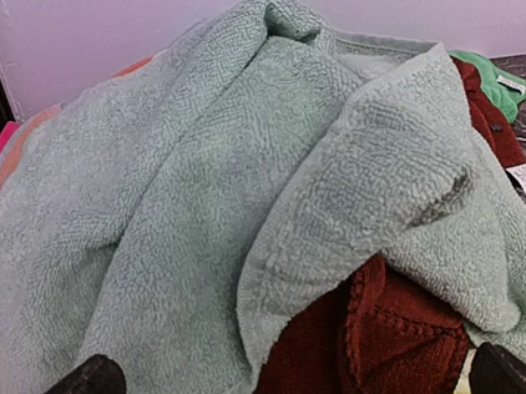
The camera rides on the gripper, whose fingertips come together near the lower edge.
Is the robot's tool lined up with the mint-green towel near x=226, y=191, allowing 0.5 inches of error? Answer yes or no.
No

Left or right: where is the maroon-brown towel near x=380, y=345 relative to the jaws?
The maroon-brown towel near x=380, y=345? right.

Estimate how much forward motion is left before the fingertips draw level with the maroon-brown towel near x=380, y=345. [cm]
Approx. 4.6 centimetres.

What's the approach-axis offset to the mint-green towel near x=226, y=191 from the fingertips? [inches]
Approx. 2.4 inches.

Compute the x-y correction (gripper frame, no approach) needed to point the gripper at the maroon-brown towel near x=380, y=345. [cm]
Move the gripper 3.3 centimetres right and 4.3 centimetres down.

